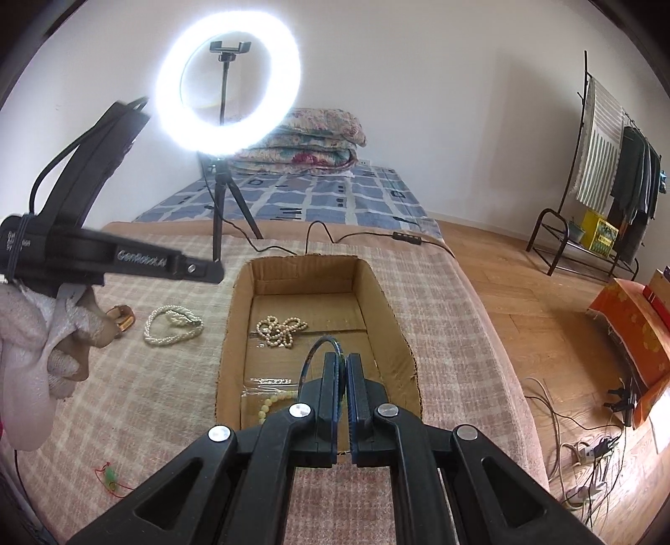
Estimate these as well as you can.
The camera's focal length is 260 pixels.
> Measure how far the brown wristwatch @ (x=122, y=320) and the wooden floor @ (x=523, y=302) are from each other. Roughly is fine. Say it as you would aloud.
one thousand four hundred fifteen millimetres
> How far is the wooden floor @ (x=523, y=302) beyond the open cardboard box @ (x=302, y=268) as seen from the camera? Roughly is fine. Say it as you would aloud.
six hundred forty millimetres
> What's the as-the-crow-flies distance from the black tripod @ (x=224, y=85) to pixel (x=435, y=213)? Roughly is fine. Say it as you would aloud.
one thousand six hundred fifty-four millimetres
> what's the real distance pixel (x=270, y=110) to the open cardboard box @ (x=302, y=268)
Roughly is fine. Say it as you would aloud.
two hundred fifty-eight millimetres
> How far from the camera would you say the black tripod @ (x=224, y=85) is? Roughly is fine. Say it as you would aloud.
two hundred ninety millimetres
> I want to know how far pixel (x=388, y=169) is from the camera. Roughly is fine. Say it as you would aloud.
one thousand four hundred two millimetres
